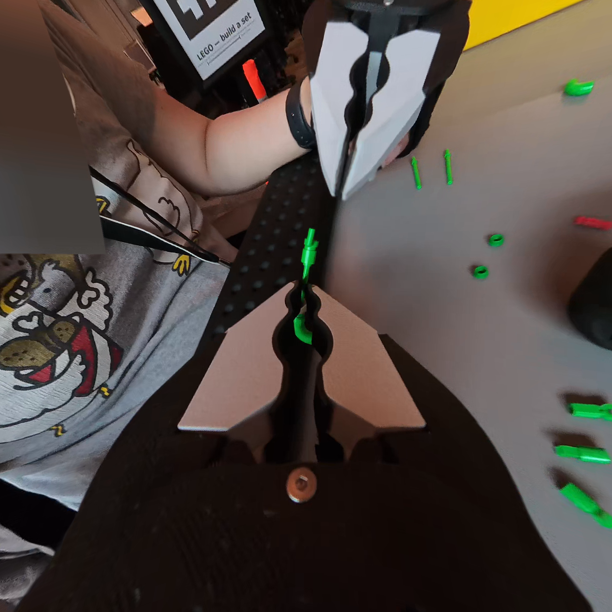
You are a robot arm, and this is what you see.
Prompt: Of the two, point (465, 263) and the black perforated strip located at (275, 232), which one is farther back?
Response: Farther: the black perforated strip located at (275, 232)

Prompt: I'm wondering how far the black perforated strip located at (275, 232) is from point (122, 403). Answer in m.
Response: Estimated: 0.210 metres.

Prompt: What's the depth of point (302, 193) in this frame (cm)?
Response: It's 26.8 centimetres away.

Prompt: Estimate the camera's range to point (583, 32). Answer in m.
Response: 0.249 metres.

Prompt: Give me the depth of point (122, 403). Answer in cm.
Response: Approximately 23.1 centimetres.

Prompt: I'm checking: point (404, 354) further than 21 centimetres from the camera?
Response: no

